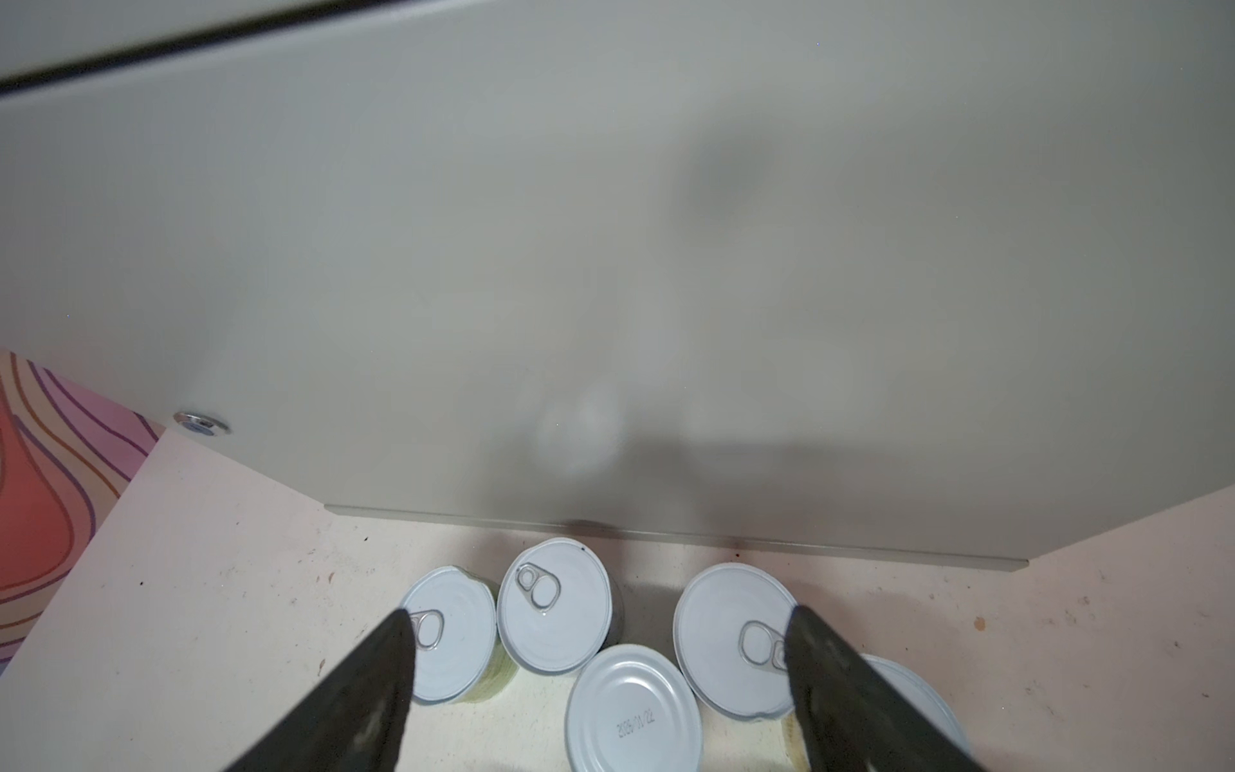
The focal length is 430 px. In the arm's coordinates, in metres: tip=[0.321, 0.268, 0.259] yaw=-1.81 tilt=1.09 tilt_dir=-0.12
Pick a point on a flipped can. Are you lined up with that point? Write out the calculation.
Flipped can: at (631, 709)
Going straight down, the gripper lands at: (658, 676)
Error right in the picture ≈ -0.016 m
Error up in the picture ≈ -0.013 m
Picture right, in the arm's axes = (cos(yaw), sin(yaw)) = (cos(-1.81), sin(-1.81)) = (-0.237, -0.972)
Picture up, in the arm's axes = (-sin(yaw), cos(yaw)) = (0.972, -0.237)
Move = error right * picture right + error up * picture up = -0.016 * (-0.237, -0.972) + (-0.013) * (0.972, -0.237) = (-0.009, 0.019) m
New position = tip + move = (0.321, 0.268) + (-0.009, 0.019) = (0.312, 0.287) m
Distance to move = sqrt((-0.009)^2 + 0.019^2) = 0.021 m
Lined up (within 0.02 m)? 0.021 >= 0.02, so no
